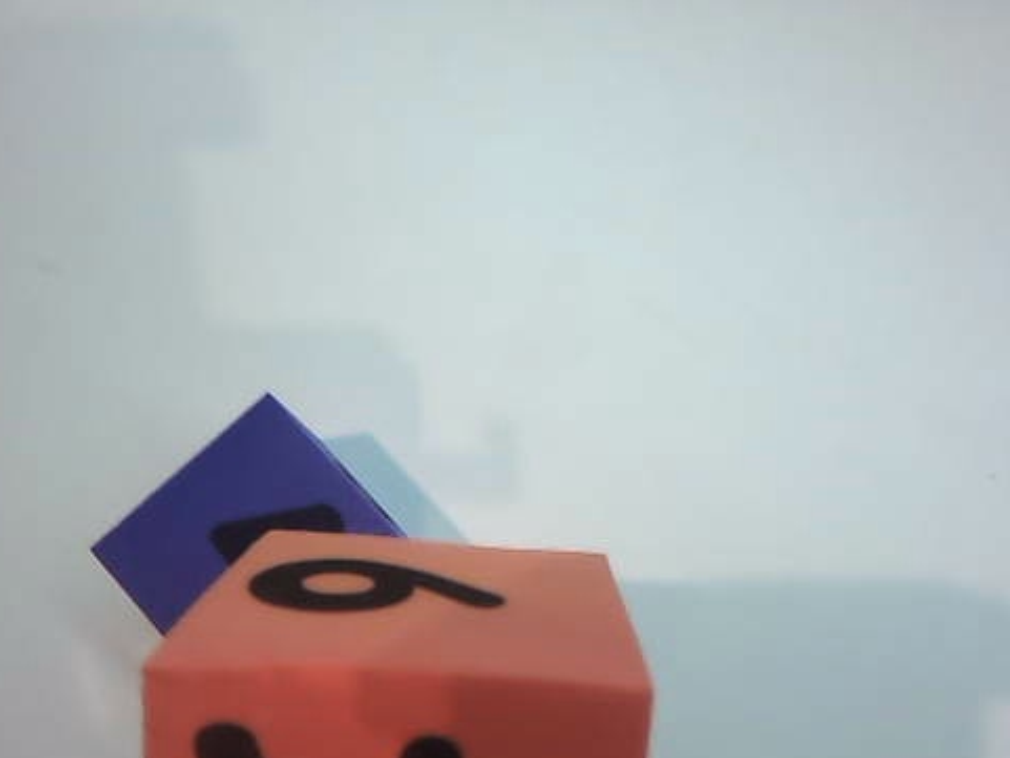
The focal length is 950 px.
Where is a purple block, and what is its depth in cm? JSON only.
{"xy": [267, 473], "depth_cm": 20.1}
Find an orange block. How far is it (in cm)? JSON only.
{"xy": [397, 725], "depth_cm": 9.1}
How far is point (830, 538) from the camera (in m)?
0.242
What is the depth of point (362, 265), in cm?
25.8
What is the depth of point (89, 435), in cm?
25.6
